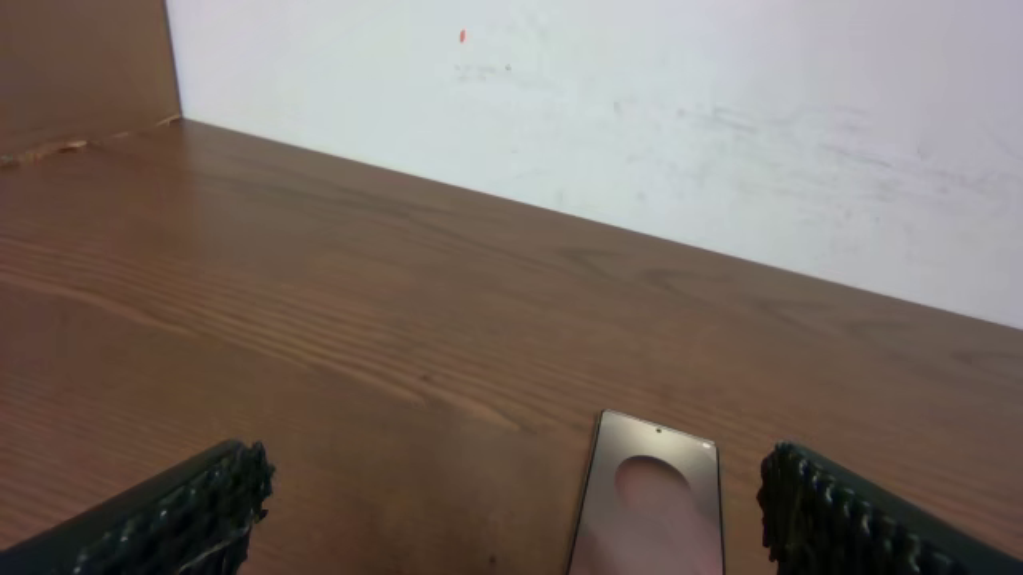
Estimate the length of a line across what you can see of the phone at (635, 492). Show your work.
True span: about 7.9 cm
Edge pixels: (584, 492), (718, 492)
Apparent span = 718 - 584 = 134 px
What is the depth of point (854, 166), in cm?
53.2
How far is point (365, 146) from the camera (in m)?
0.618
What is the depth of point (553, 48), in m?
0.528
